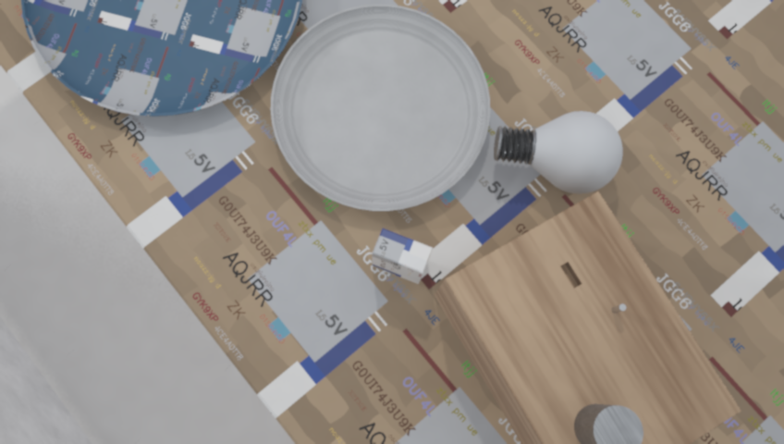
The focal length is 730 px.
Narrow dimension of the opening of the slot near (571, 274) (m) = 0.006 m
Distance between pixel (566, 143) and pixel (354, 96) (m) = 0.163 m
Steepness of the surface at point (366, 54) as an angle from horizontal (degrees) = 0°
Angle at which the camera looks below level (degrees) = 77°
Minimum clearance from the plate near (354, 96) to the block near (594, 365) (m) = 0.059 m
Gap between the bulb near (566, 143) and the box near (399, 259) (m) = 0.083 m
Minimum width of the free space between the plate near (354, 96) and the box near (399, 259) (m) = 0.020 m
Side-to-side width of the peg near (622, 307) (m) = 0.004 m
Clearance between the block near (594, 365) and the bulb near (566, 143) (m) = 0.013 m
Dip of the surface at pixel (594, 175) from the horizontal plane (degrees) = 51°
